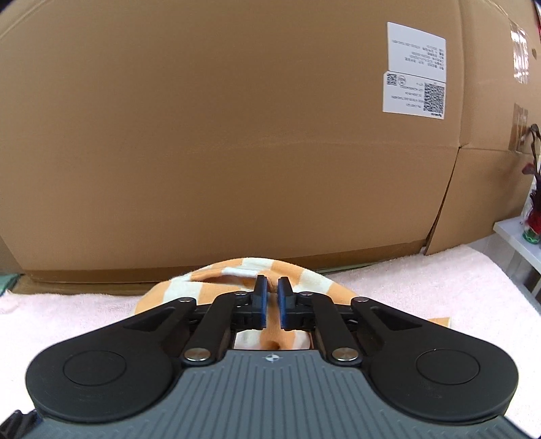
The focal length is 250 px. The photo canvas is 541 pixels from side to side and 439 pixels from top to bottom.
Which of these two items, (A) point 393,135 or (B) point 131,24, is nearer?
(B) point 131,24

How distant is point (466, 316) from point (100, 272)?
0.431 metres

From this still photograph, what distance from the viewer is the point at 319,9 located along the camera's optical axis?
0.161 meters

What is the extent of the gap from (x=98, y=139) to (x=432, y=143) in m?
0.342

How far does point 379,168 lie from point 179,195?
203 mm

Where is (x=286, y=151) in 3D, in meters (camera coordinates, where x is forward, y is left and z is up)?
(0.228, -0.011, 0.061)

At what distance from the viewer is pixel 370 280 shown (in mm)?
249

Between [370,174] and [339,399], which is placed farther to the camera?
[370,174]

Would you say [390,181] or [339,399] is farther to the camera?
[390,181]

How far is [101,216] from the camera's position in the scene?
232 mm

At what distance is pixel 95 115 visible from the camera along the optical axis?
17.7 centimetres

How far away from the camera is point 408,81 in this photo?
19.3cm

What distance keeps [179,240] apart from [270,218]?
0.343 ft

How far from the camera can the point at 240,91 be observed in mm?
194

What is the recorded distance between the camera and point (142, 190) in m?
0.226

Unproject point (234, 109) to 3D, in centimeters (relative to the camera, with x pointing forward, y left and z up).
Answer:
(20.2, 3.4, 9.3)

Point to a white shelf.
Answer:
(517,236)

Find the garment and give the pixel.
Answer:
[304, 273]

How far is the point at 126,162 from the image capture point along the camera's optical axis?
0.681 feet
